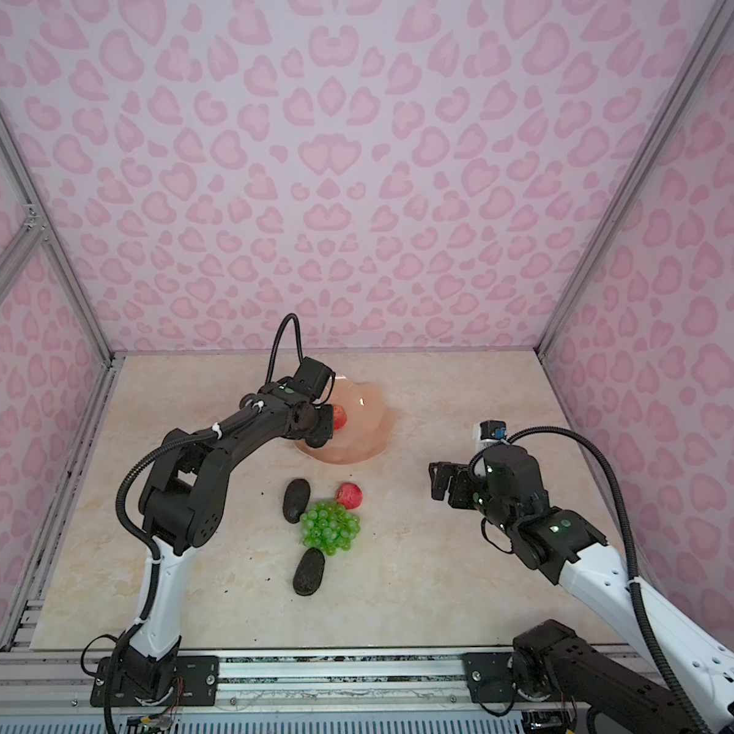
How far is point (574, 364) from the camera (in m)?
1.147
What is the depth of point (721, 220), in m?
0.751
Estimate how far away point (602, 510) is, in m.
0.942
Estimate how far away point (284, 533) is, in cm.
91.5
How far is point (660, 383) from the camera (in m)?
0.892
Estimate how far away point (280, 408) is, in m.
0.712
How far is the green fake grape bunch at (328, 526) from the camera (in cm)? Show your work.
Real size ≈ 9.6 cm
Endpoints: (312, 546), (344, 506)
Apparent size = √((344 - 312)² + (546 - 506)²) = 51 px
Focal length ≈ 460 px
Distance from the camera = focal length · real size / apparent size = 460 · 9.6 / 51 = 86.6 cm
